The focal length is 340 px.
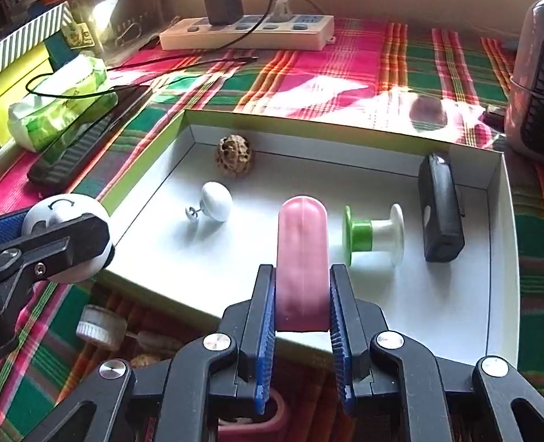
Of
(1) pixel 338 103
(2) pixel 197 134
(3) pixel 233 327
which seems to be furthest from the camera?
(1) pixel 338 103

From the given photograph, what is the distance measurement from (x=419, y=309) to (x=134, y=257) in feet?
0.578

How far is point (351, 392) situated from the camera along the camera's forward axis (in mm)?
70

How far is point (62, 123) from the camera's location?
330 millimetres

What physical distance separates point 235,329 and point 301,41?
376 mm

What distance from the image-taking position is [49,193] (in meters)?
0.274

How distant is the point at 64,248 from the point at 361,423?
147 millimetres

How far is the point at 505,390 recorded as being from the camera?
5.5 cm

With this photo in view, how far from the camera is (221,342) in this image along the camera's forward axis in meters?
0.082

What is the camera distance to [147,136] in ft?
1.001

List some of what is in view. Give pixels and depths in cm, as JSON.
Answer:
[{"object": "walnut", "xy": [235, 152], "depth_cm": 22.9}, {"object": "white knob", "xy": [214, 201], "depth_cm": 20.8}, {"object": "pink oblong case", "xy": [302, 261], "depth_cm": 11.2}]

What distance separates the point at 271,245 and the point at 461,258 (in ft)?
0.374

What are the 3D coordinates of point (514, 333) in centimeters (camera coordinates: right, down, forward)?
(10.2, 5.1, 11.5)

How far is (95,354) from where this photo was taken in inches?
6.93

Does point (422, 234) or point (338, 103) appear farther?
point (338, 103)

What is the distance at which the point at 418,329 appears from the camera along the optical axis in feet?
0.525

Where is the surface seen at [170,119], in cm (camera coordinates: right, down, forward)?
(-10.1, -9.8, 31.9)

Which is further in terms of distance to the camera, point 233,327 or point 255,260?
point 255,260
